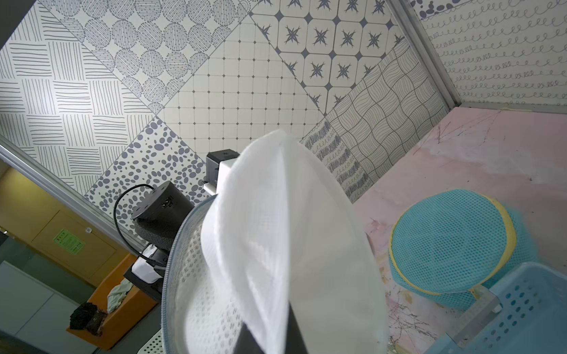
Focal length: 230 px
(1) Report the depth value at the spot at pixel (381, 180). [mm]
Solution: Roughly 750 mm
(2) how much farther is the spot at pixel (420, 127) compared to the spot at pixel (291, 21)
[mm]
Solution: Roughly 182 mm
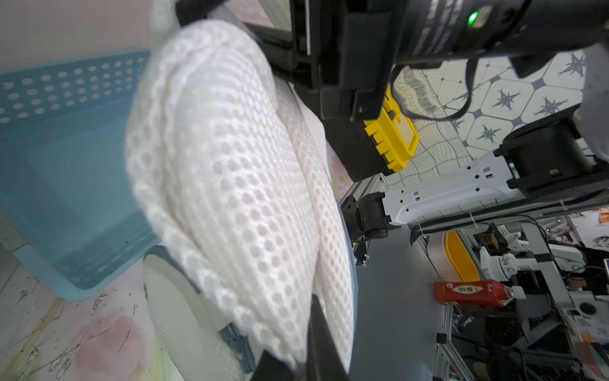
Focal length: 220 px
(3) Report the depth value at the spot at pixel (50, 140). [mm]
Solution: Roughly 263 mm
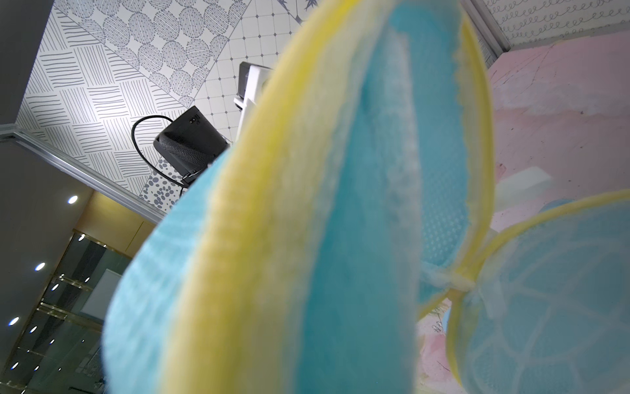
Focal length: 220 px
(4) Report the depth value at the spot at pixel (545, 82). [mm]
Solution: Roughly 457 mm
